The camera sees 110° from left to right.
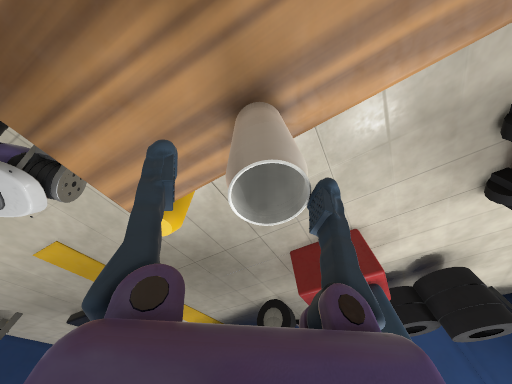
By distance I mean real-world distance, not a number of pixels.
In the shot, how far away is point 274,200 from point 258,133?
0.070m

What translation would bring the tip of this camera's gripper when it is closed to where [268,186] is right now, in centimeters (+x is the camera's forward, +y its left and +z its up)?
(7.2, -1.9, -0.6)

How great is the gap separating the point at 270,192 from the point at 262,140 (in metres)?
0.073

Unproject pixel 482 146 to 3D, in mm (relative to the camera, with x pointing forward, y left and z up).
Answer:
(1246, -1560, 313)

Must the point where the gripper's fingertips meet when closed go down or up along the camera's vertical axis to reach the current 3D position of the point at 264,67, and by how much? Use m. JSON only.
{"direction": "up", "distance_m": 0.144}

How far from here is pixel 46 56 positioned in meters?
0.211

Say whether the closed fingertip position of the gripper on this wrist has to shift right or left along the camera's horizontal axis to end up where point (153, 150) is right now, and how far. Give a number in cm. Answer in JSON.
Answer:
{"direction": "left", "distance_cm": 5.5}

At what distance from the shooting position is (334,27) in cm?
20.6

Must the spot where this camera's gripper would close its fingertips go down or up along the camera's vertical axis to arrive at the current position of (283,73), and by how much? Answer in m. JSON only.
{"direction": "up", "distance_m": 0.139}

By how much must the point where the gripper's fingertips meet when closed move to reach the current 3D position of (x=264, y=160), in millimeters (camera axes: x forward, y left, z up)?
(-15, -10, 9)

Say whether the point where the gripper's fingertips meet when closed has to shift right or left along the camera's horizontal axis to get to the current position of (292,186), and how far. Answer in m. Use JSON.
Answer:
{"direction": "right", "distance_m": 0.042}

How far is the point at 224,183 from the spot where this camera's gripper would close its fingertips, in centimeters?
123.8

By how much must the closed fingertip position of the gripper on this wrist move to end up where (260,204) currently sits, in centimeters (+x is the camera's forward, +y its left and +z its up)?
(4.8, -0.9, -2.4)

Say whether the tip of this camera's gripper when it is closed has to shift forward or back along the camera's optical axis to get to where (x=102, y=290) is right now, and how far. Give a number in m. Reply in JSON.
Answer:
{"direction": "back", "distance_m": 0.086}

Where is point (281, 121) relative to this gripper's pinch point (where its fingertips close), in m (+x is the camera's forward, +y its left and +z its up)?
(0.064, -0.033, 0.066)

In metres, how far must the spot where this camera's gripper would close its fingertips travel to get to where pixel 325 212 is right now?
0.059

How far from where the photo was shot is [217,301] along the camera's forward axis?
2.554 meters

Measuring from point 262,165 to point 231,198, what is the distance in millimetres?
119

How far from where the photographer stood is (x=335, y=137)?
3.830 feet

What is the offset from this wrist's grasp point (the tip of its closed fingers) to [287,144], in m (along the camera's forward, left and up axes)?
(0.004, -0.029, 0.025)
